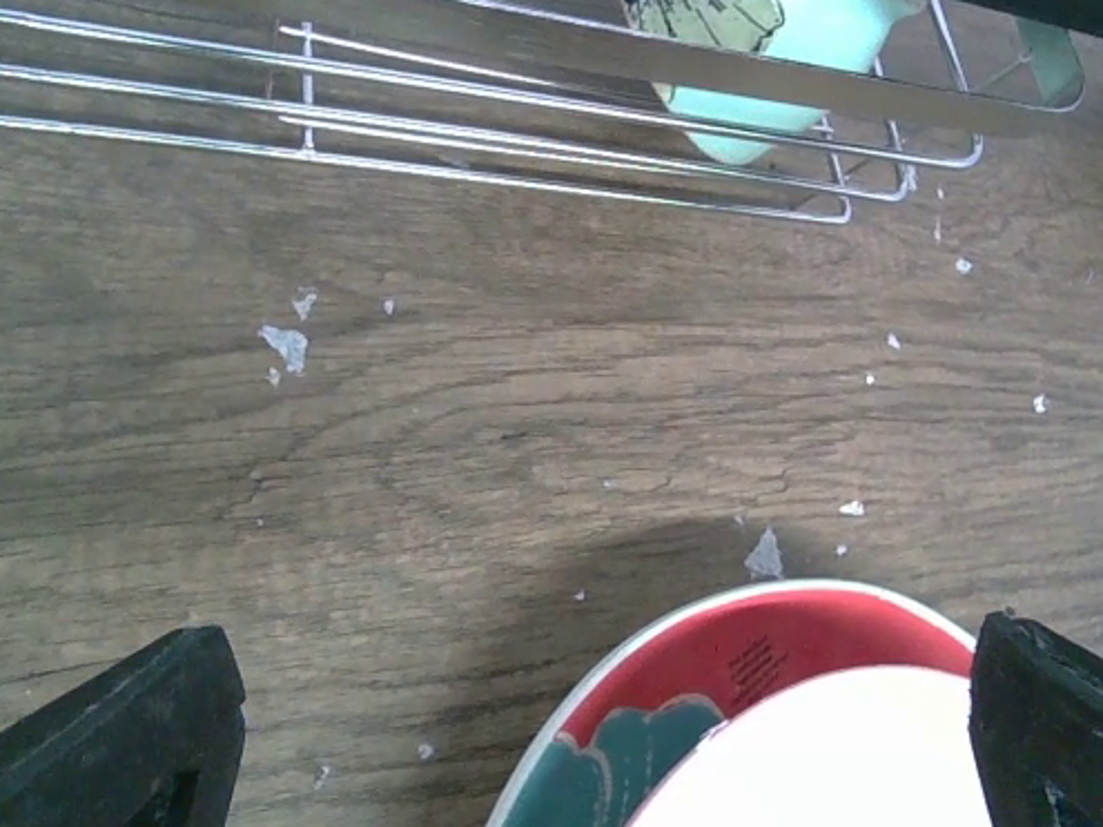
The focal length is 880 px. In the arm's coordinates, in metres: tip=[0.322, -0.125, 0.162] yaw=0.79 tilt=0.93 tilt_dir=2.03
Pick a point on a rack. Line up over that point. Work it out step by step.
Rack: at (399, 5)
Going straight down, the gripper lands at: (368, 723)
Offset right in the image ~ -0.026 m, after correcting for the viewing angle (in raw pixels, the point is right of the landing spot)
Offset up in the image ~ 0.122 m
Image right, in the arm's axes = (cos(yaw), sin(yaw)) = (cos(0.79), sin(0.79)) = (0.704, 0.710)
Image up, in the arm's axes = (-sin(yaw), cos(yaw)) = (-0.710, 0.704)
Move = offset right * image right + offset up * image up = -0.026 * (0.704, 0.710) + 0.122 * (-0.710, 0.704) = (-0.105, 0.067) m
Goal = tip + move = (0.322, -0.125) + (-0.105, 0.067) = (0.217, -0.058) m
Length of the move = sqrt((-0.105)**2 + 0.067**2) = 0.125 m
Lined up to begin with (within 0.02 m)? 0.125 >= 0.02, so no
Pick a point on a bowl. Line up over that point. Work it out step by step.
Bowl: at (731, 649)
Going straight down, the gripper lands at: (368, 723)
Offset right in the image ~ 0.089 m
Offset up in the image ~ 0.018 m
Image right, in the arm's axes = (cos(yaw), sin(yaw)) = (cos(0.79), sin(0.79)) = (0.704, 0.710)
Image up, in the arm's axes = (-sin(yaw), cos(yaw)) = (-0.710, 0.704)
Move = offset right * image right + offset up * image up = 0.089 * (0.704, 0.710) + 0.018 * (-0.710, 0.704) = (0.050, 0.076) m
Goal = tip + move = (0.322, -0.125) + (0.050, 0.076) = (0.372, -0.049) m
Length of the move = sqrt(0.050**2 + 0.076**2) = 0.091 m
Lined up to begin with (within 0.02 m)? 0.091 >= 0.02, so no
